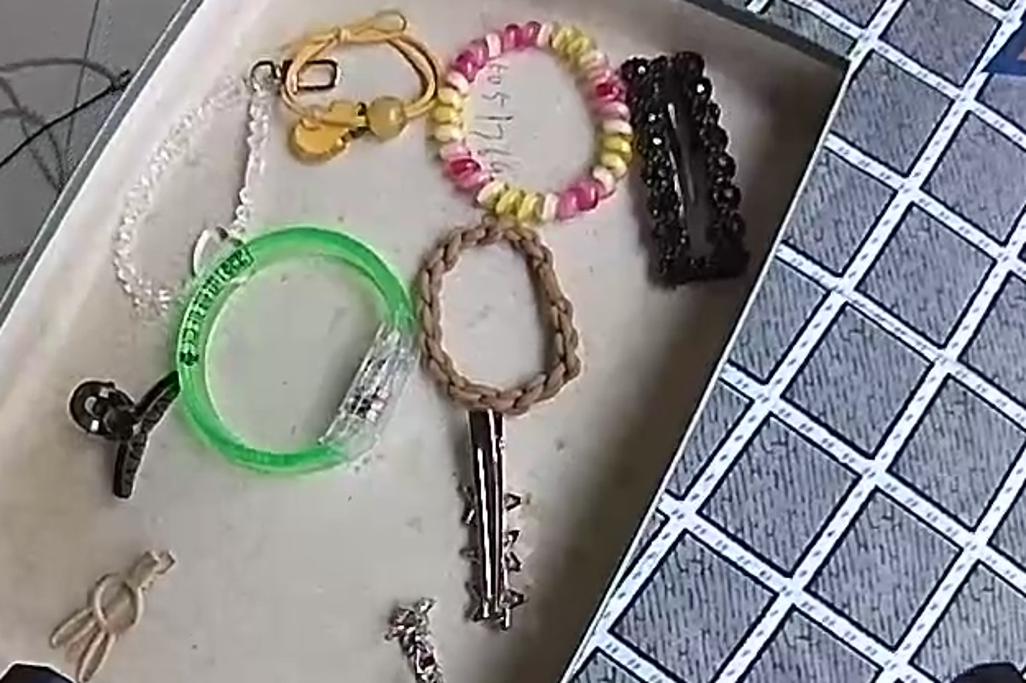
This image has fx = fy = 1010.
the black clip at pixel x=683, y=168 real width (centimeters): 3.2
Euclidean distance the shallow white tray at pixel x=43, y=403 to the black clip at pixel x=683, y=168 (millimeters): 231
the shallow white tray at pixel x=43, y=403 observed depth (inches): 12.9
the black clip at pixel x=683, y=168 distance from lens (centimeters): 31.2
